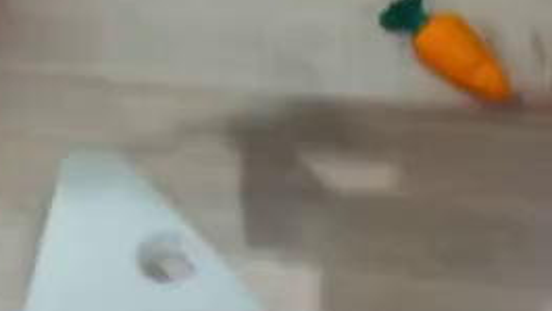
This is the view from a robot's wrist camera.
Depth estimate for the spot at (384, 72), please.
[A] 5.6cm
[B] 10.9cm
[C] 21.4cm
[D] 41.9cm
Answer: [D] 41.9cm
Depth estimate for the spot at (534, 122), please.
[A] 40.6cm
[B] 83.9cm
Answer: [A] 40.6cm
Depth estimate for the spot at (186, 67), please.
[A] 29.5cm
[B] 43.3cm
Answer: [B] 43.3cm
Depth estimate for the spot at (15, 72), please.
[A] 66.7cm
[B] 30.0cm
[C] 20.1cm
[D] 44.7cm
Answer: [D] 44.7cm
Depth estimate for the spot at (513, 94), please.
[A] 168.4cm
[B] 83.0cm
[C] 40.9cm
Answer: [C] 40.9cm
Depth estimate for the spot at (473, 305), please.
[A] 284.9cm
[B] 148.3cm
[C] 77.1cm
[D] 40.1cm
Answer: [D] 40.1cm
